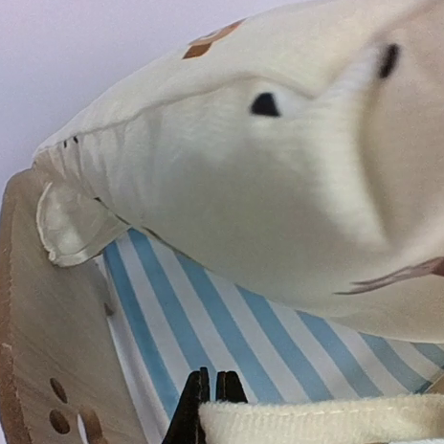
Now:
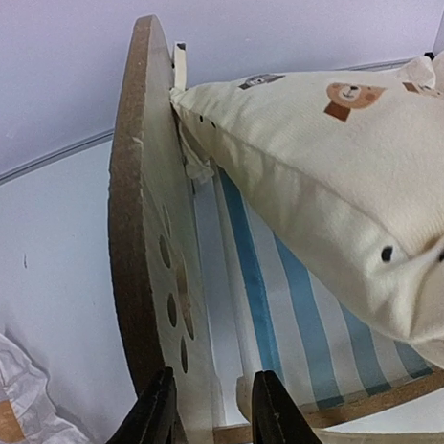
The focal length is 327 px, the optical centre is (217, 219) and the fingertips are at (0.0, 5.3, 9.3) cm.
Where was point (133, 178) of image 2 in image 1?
[9, 382]
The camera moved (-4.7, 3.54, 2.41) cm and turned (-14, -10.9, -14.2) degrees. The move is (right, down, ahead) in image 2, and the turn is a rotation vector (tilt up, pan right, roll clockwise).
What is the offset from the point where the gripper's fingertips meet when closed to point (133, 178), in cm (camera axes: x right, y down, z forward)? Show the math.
In image 1: (9, 382)
Lens distortion: too large to triangulate
Depth by eye: about 11.3 cm
Right of the camera = (x - centre x) * depth / focal length = (133 - 217) * 11.3 / 327 = -2.9 cm
Down from the camera = (y - centre y) * depth / focal length = (178 - 219) * 11.3 / 327 = -1.4 cm
From the fingertips = (right, down, depth) - fingertips = (-2.9, -1.4, 11.3) - (0.0, 5.3, 9.3) = (-2.9, -6.7, 2.0) cm
Between the fingers? no
